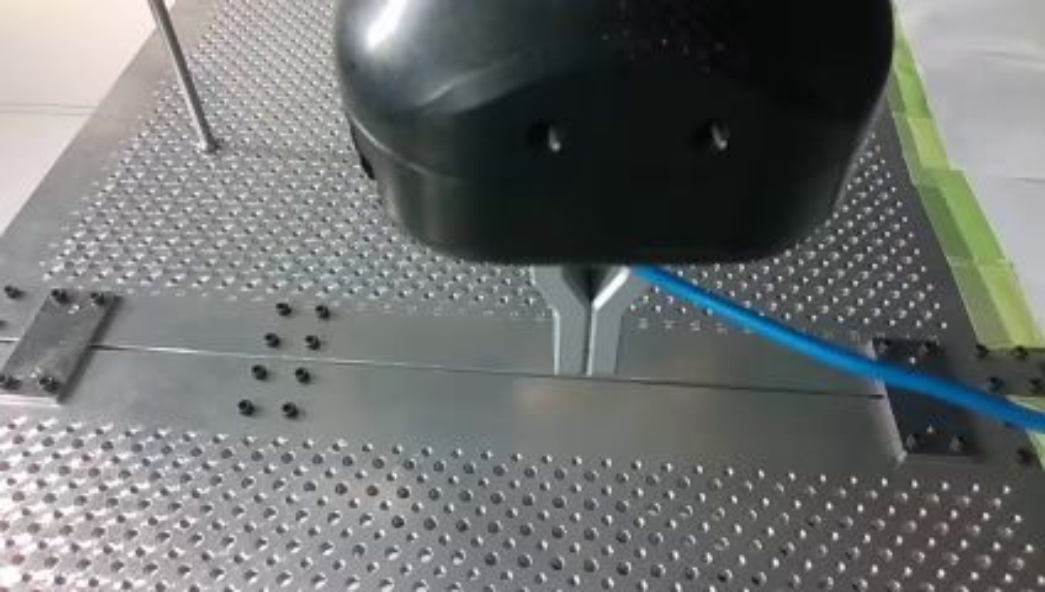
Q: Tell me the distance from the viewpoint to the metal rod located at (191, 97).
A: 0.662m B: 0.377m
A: A
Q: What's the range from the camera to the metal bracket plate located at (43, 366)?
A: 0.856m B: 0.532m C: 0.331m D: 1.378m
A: B
